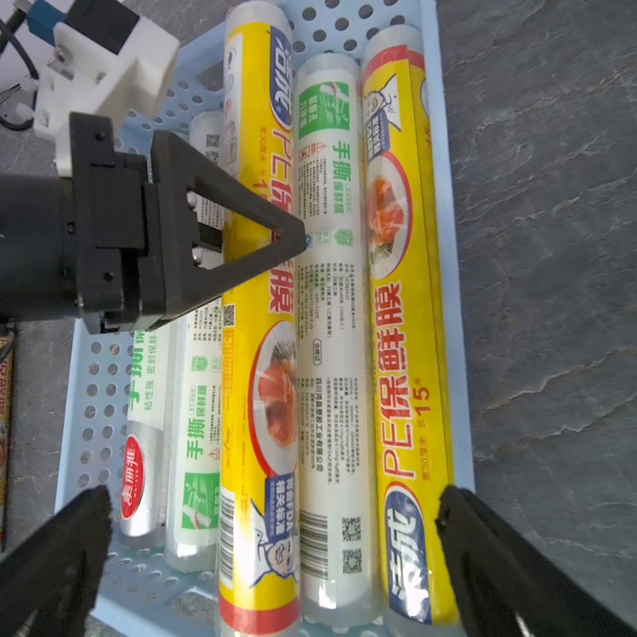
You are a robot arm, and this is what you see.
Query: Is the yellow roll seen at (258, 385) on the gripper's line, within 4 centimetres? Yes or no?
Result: Yes.
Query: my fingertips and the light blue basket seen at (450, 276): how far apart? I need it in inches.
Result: Approximately 4.1 inches.
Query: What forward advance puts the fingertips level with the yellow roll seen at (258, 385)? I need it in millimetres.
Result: Approximately 77 millimetres.
